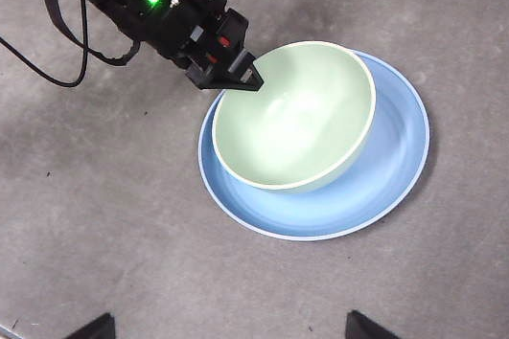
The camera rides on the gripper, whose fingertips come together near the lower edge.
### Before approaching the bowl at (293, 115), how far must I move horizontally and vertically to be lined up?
Right by 60mm and up by 19mm.

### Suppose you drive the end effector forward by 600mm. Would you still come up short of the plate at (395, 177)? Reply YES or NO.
NO.

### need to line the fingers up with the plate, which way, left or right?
Right.

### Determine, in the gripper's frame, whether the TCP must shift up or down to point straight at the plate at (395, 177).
Down.

